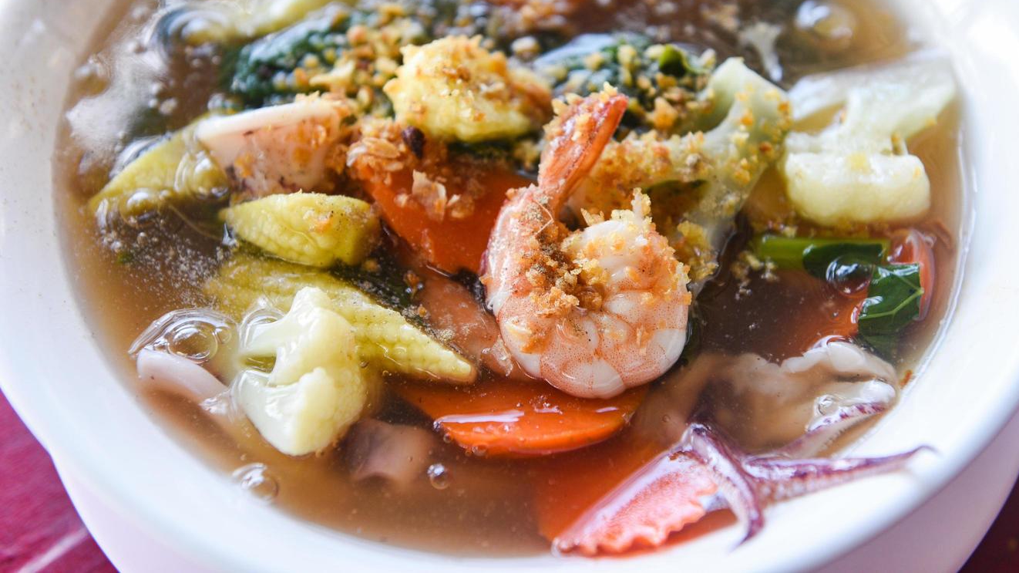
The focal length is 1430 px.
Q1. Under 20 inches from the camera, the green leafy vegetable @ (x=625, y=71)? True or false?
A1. True

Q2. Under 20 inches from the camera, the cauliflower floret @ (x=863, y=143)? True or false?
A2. True

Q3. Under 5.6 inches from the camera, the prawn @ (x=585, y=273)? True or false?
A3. False

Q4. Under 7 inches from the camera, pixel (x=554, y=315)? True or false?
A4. False

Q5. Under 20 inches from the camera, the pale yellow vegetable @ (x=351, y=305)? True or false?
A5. True

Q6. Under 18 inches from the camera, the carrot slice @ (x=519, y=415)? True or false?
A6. True

